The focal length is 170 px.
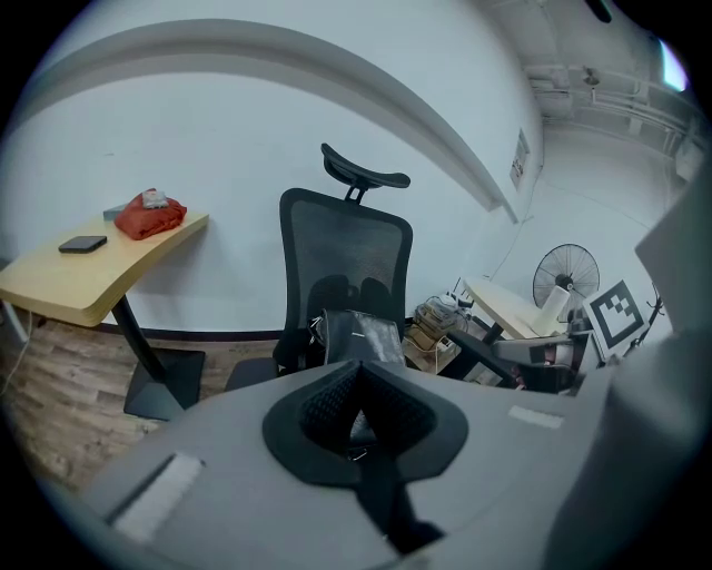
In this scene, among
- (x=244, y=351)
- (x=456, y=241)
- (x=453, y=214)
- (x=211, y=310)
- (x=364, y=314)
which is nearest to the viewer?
(x=364, y=314)

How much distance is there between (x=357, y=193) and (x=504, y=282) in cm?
228.8

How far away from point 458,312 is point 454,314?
0.088m

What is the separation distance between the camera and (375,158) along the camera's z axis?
0.708 meters

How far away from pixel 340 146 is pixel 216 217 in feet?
1.990

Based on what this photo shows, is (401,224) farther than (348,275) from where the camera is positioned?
Yes

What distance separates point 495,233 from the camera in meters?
1.511

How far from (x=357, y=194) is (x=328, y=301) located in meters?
0.428

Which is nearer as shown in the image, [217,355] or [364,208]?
[364,208]

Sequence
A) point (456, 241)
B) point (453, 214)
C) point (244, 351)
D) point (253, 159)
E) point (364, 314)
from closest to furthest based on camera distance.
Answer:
point (364, 314), point (253, 159), point (244, 351), point (453, 214), point (456, 241)

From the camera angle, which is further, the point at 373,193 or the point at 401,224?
the point at 373,193

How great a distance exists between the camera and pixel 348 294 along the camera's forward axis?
1.765ft

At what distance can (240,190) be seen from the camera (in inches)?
21.14

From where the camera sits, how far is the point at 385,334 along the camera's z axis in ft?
1.418

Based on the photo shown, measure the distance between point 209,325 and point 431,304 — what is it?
63.85 inches

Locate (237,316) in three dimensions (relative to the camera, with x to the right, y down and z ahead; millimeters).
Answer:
(-663, 183, 800)

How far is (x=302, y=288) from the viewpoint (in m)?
0.468

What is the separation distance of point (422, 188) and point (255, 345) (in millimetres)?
1413

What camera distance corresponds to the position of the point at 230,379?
19.7 centimetres

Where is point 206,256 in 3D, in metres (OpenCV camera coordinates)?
(-0.662, -0.117, 0.582)

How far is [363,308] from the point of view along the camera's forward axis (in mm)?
563

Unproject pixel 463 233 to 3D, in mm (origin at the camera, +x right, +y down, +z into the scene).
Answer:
(933, -446, 1317)

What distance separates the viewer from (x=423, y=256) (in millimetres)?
1218
